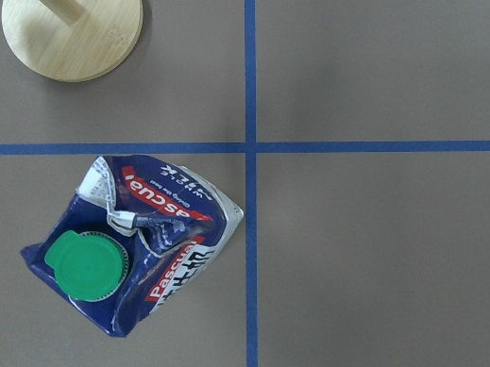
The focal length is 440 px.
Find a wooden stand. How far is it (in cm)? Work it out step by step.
Pixel: (72, 31)
Endpoints: (2, 14), (142, 14)
Size in pixels = 142 - 2 = 140 px
Real size ≈ 12.9 cm
Distance = focal length · real size / size in pixels = 440 · 12.9 / 140 = 40.5 cm
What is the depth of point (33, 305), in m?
0.403
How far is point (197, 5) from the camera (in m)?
0.416
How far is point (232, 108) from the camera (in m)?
0.411
